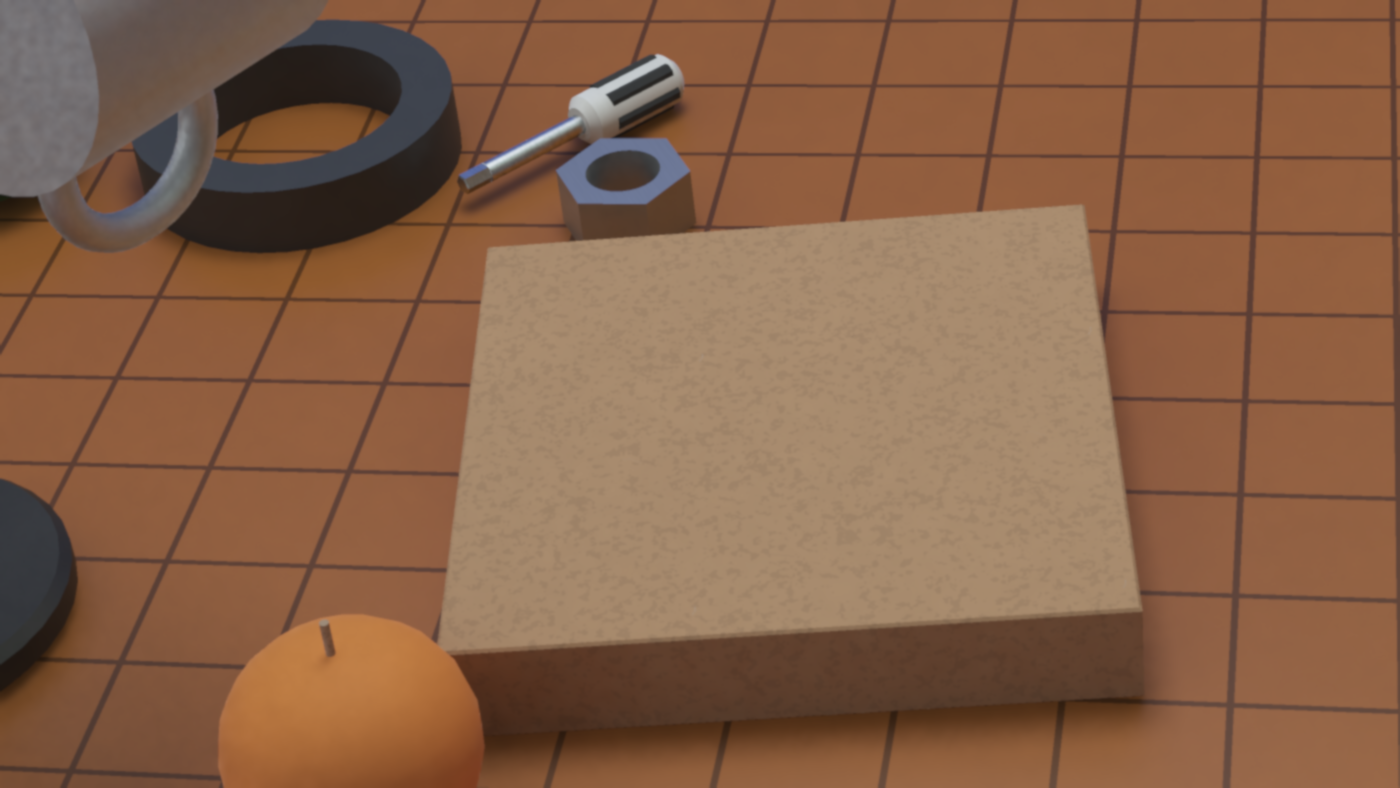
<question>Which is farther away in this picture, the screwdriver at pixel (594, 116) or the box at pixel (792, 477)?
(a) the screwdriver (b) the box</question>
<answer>a</answer>
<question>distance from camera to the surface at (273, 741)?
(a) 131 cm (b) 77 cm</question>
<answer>b</answer>
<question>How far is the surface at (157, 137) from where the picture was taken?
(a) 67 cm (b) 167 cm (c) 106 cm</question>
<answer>c</answer>
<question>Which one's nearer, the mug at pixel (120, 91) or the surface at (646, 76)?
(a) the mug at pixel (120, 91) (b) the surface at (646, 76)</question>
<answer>a</answer>
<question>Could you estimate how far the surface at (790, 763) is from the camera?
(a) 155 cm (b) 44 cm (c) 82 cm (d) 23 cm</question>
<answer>c</answer>
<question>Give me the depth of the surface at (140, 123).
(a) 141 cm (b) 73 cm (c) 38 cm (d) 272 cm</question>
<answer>b</answer>
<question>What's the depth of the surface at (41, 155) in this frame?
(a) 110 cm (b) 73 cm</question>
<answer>b</answer>
